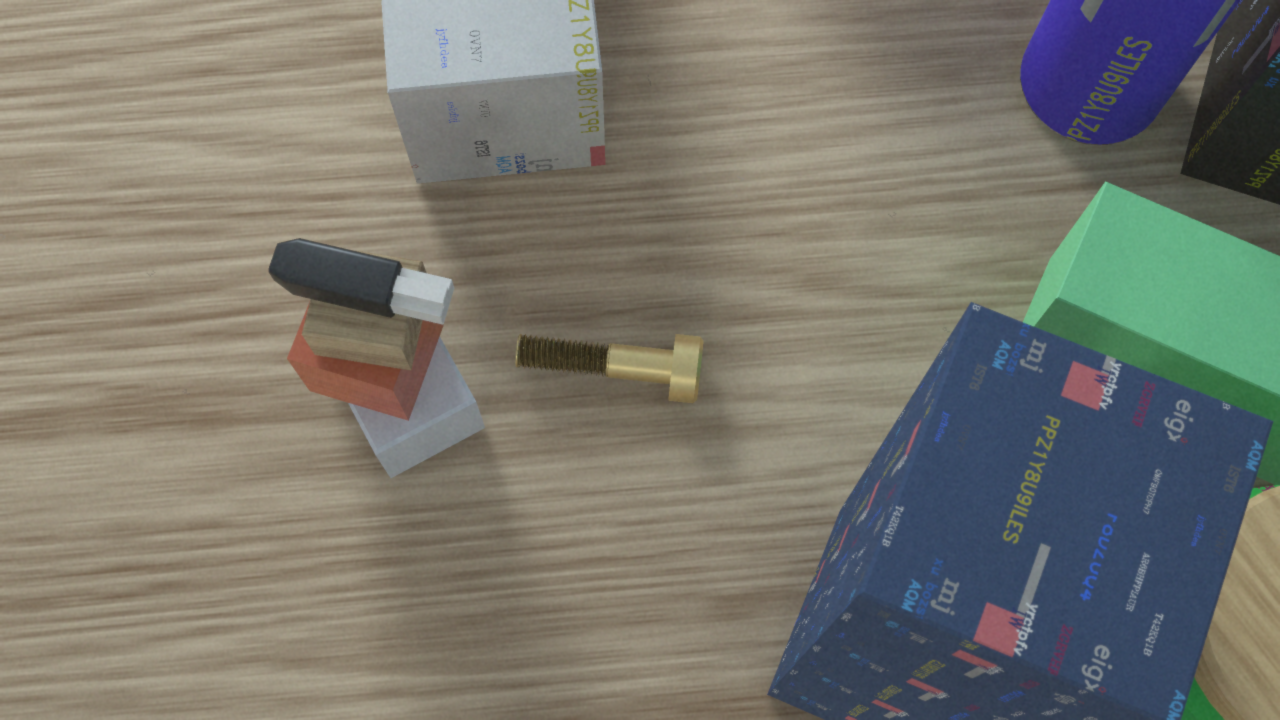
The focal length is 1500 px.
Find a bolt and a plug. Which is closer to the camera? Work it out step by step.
Bolt: pixel (620, 361), depth ≈ 50.3 cm
Plug: pixel (359, 281), depth ≈ 42.0 cm
Depths: 42.0 < 50.3
Closer to the camera: plug
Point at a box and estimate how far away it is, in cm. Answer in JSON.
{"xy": [1027, 542], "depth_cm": 29.4}
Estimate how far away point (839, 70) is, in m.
0.556
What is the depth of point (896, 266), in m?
0.532
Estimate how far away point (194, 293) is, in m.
0.527
